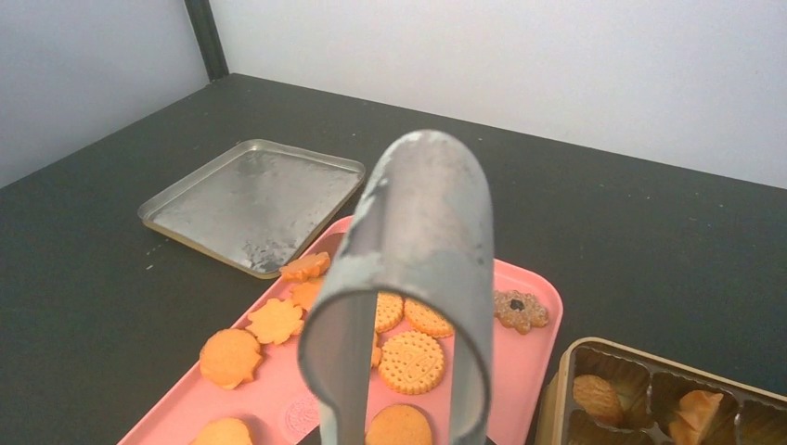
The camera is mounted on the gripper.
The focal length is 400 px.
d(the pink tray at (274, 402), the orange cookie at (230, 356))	45 millimetres
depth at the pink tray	272 millimetres
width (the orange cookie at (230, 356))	39 millimetres
